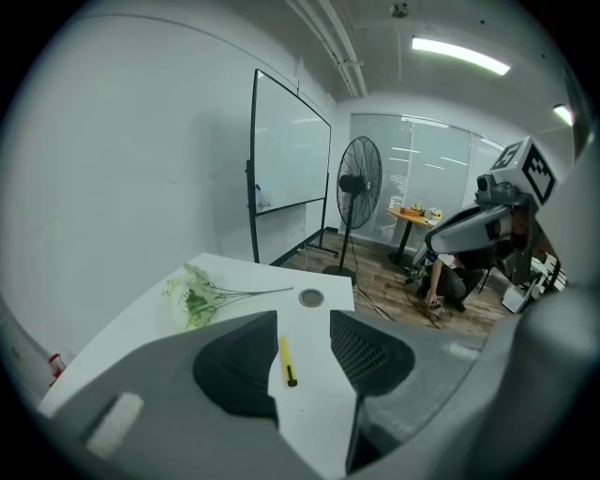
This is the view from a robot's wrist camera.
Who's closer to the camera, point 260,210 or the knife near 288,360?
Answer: Between point 260,210 and the knife near 288,360, the one more in the foreground is the knife near 288,360.
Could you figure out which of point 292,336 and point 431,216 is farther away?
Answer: Measured from the camera, the farther of point 292,336 and point 431,216 is point 431,216.
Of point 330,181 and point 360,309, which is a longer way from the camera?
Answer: Of point 330,181 and point 360,309, the one sitting further away is point 330,181.
